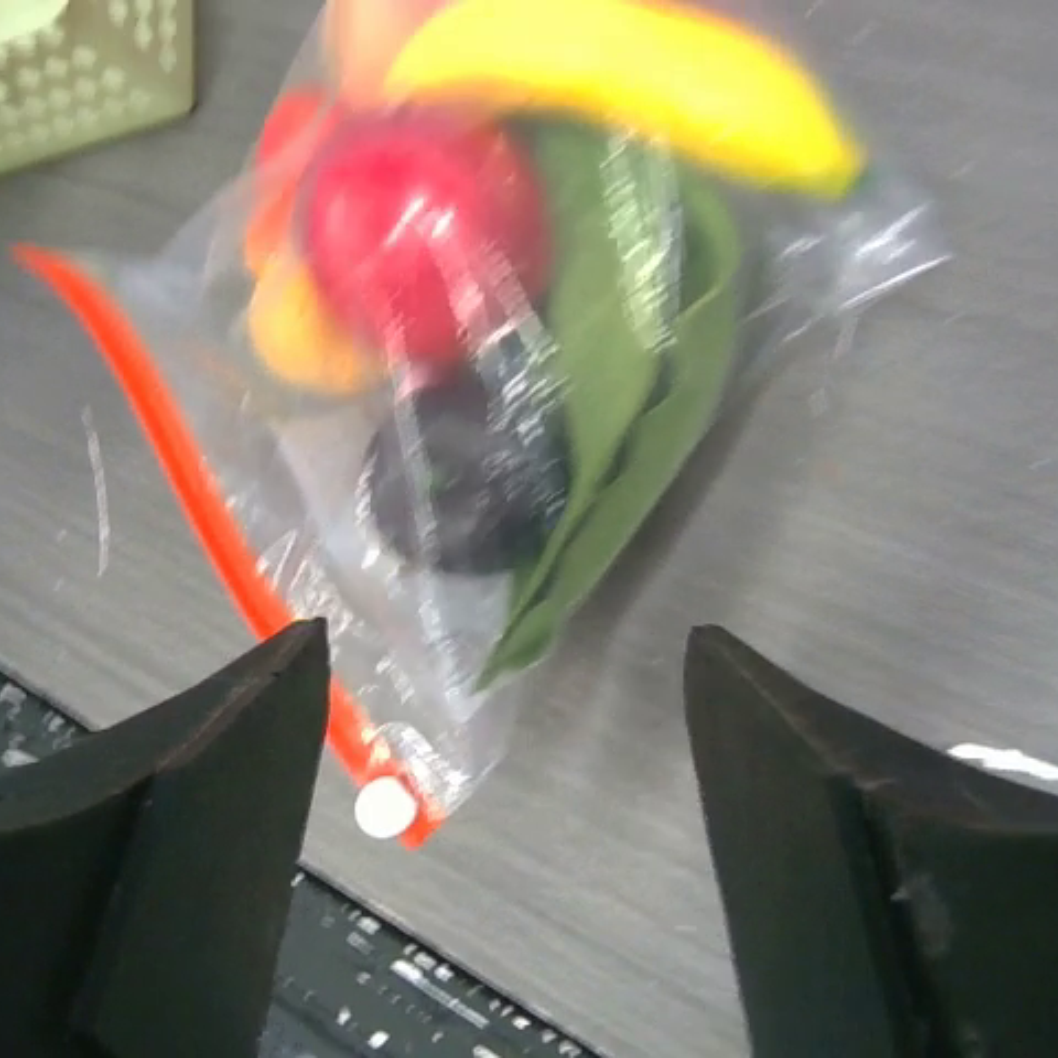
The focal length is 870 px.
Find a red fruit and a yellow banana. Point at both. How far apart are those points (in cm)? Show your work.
Red fruit: at (424, 203), depth ≈ 23.2 cm
Yellow banana: at (677, 76), depth ≈ 22.8 cm
Difference across the image ≈ 7.5 cm
Depth difference = 23.2 - 22.8 = 0.4 cm
Total distance = sqrt(difference across the image^2 + depth difference^2) = sqrt(7.5^2 + 0.4^2) = 7.5 cm
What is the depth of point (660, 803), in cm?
30.3
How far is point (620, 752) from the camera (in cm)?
30.9
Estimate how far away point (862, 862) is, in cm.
7.8
